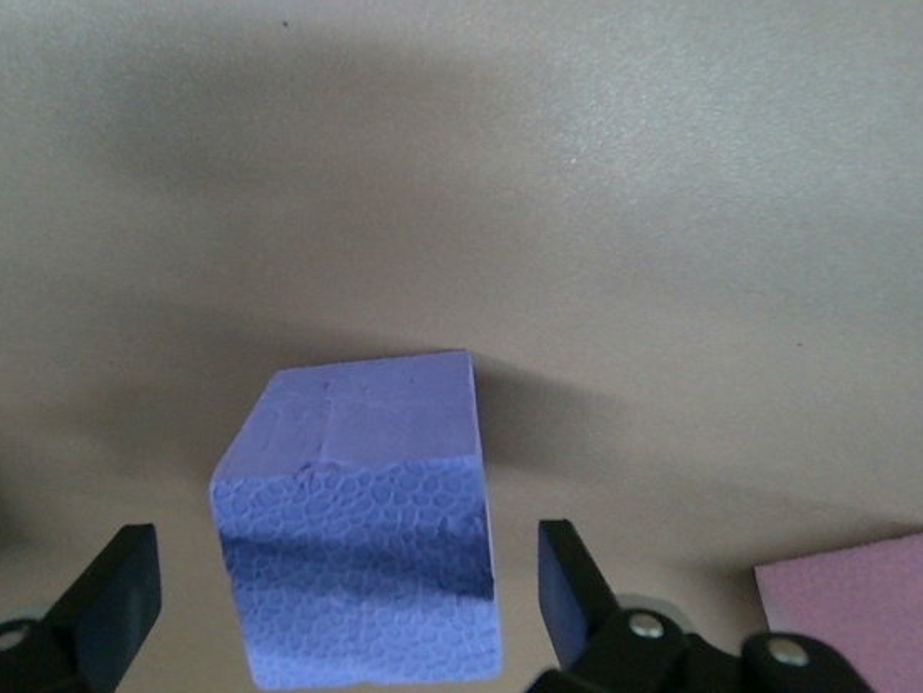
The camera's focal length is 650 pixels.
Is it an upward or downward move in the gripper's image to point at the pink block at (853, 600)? down
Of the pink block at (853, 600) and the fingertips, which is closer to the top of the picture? the fingertips
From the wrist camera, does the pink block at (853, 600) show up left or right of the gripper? right
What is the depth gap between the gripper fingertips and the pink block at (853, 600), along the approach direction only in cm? 1
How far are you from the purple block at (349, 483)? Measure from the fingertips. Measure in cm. 4
